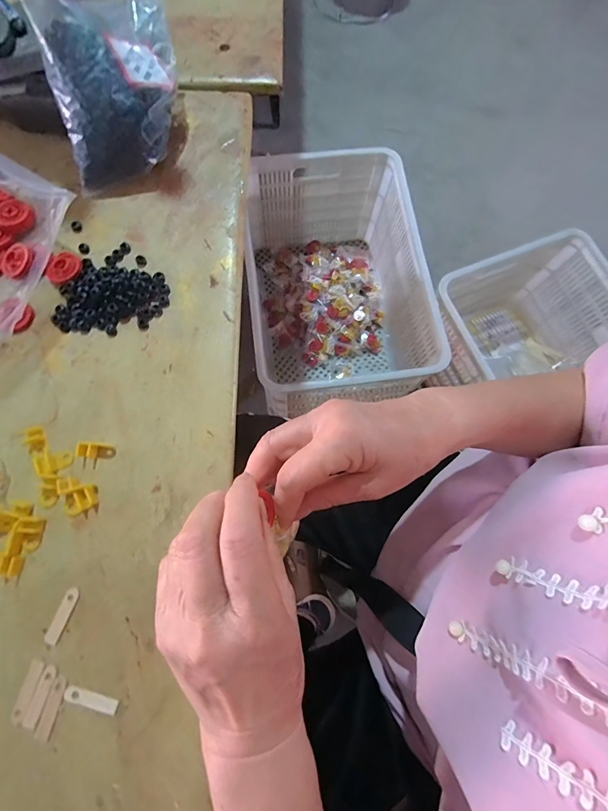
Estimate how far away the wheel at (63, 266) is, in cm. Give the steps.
Edges: (45, 269), (82, 269)
Real size ≈ 3.4 cm
Size in pixels = 82 - 45 = 37 px
Focal length ≈ 370 px
Depth = focal length × real size / size in pixels = 370 × 3.4 / 37 = 34.0 cm
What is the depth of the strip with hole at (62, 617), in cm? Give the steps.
Edges: (76, 587), (47, 645)
Real size ≈ 4.9 cm
Size in pixels = √((76 - 47)² + (645 - 587)²) = 65 px
Depth = focal length × real size / size in pixels = 370 × 4.9 / 65 = 27.9 cm
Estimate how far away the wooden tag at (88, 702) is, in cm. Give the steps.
Edges: (64, 692), (117, 709)
Real size ≈ 4.0 cm
Size in pixels = √((117 - 64)² + (709 - 692)²) = 56 px
Depth = focal length × real size / size in pixels = 370 × 4.0 / 56 = 26.4 cm
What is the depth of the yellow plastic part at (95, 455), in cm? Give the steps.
Edges: (75, 449), (115, 456)
Real size ≈ 3.3 cm
Size in pixels = √((115 - 75)² + (456 - 449)²) = 41 px
Depth = focal length × real size / size in pixels = 370 × 3.3 / 41 = 29.8 cm
